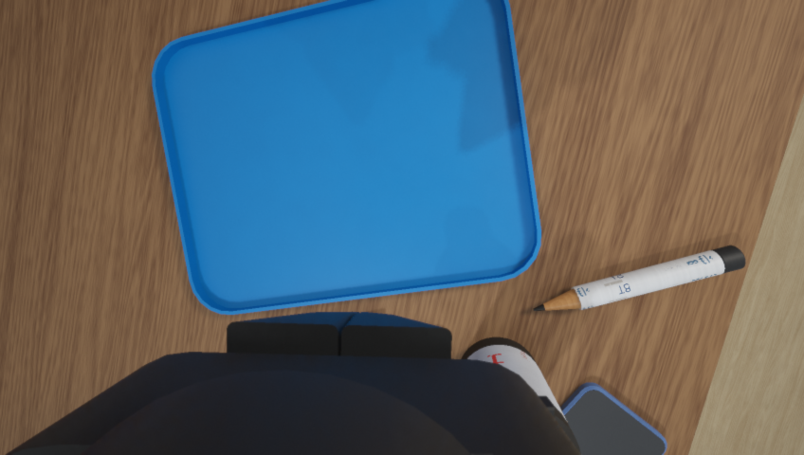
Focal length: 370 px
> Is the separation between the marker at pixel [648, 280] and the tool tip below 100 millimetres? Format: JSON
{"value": false}
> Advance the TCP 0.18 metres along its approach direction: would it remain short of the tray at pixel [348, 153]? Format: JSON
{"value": false}
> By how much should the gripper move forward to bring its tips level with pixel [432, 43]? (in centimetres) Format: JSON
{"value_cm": 12.0}
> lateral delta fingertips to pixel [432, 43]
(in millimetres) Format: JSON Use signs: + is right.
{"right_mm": 40}
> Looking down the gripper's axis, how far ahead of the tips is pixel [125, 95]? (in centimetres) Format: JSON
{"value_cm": 15.9}
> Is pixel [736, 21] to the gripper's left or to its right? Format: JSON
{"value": "right"}
